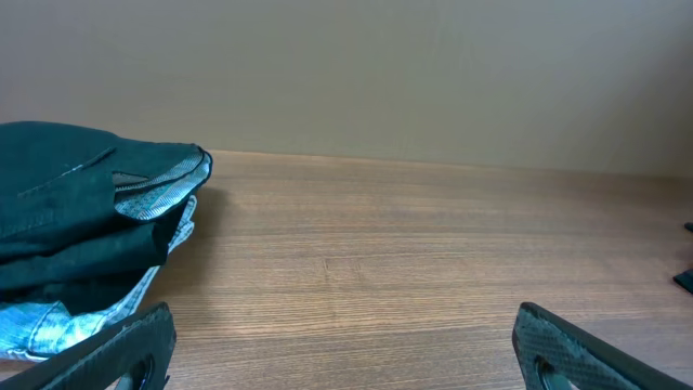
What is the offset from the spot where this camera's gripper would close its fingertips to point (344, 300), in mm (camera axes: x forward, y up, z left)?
(243, -67, 1)

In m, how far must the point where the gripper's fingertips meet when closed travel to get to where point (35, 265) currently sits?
0.24

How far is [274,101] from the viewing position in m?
0.56

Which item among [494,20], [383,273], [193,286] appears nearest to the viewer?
[193,286]

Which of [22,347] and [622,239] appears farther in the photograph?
[622,239]

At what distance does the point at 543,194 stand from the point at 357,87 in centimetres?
38.3

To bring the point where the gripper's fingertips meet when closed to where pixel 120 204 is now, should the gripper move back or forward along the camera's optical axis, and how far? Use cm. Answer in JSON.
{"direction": "forward", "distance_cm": 15.4}

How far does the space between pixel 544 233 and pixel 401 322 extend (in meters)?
0.30

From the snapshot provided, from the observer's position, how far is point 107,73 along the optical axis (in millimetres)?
496

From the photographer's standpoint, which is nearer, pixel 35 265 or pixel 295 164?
pixel 35 265

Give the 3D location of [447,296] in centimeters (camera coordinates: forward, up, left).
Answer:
(36.4, -10.4, -10.4)

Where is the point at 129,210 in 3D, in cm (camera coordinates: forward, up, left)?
(25.3, -1.1, 15.8)

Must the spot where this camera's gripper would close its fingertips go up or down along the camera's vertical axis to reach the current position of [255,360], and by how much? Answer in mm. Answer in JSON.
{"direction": "down", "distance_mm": 93}

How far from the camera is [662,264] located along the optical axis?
1.580ft

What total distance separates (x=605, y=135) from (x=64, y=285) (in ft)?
2.92

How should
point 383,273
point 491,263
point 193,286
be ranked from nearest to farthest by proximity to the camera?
point 193,286, point 383,273, point 491,263

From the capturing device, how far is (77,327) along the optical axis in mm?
230

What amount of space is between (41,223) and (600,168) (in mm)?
935

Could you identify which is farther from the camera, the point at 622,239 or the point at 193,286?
the point at 622,239

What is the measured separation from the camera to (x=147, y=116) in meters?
0.54

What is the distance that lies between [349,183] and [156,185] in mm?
293

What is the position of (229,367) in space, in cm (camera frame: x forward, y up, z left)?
(26.2, -12.9, 8.9)

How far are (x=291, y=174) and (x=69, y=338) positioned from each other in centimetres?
35.7

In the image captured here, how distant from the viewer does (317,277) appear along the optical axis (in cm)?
36.0

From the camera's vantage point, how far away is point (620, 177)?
778 mm

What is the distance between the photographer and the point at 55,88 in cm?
49.5

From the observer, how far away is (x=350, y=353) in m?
0.29
